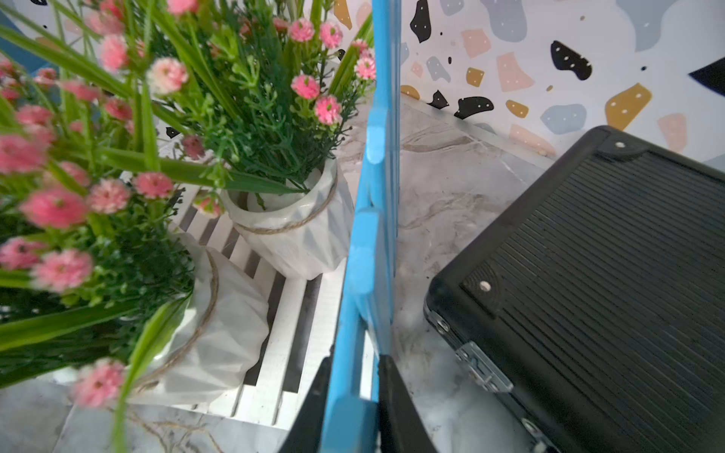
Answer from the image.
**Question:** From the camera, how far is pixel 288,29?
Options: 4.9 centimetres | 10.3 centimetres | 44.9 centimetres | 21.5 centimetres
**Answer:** 10.3 centimetres

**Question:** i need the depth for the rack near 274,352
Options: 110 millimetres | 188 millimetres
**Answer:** 188 millimetres

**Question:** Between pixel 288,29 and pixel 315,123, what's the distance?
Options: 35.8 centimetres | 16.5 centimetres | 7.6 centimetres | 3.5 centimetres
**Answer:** 3.5 centimetres

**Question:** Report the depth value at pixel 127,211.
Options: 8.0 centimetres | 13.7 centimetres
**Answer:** 8.0 centimetres

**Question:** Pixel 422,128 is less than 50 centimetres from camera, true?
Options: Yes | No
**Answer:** Yes

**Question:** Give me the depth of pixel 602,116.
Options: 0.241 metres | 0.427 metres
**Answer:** 0.241 metres

